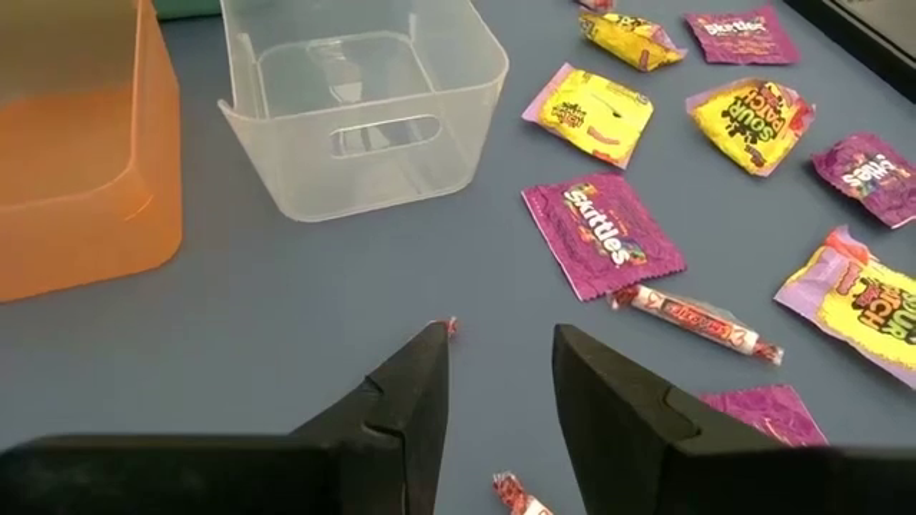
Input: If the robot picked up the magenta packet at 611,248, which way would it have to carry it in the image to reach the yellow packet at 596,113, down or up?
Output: Up
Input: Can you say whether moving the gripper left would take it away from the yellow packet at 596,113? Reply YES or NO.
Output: YES
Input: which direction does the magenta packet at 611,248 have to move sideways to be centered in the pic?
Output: Left
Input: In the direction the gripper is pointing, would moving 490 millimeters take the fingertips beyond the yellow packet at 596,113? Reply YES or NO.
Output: YES
